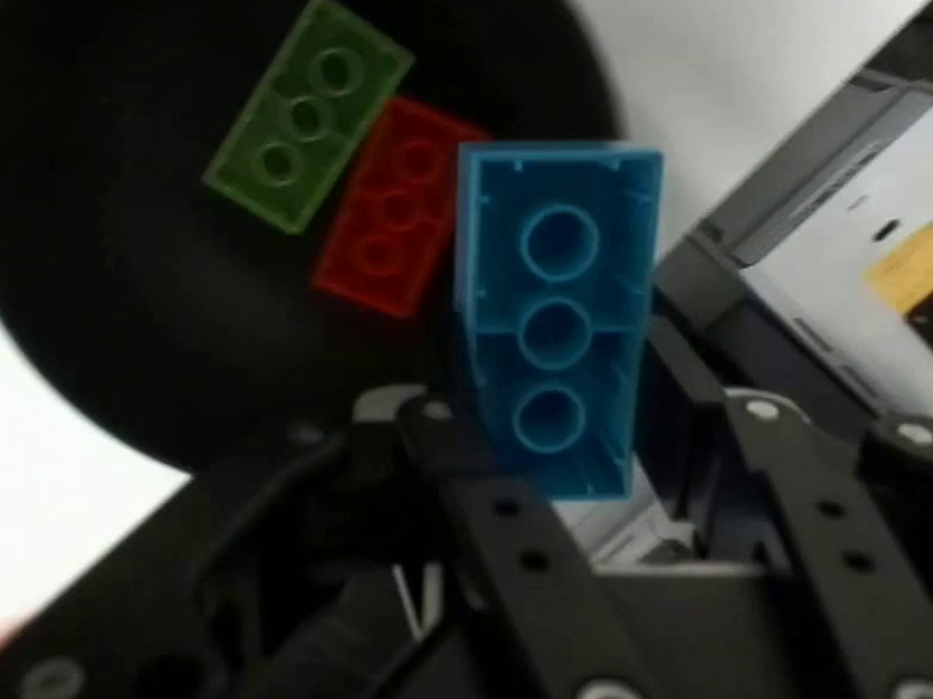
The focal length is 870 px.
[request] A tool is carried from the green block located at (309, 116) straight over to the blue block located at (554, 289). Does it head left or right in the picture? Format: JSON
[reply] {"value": "right"}
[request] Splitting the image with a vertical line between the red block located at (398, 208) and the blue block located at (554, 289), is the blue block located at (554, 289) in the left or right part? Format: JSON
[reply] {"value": "right"}
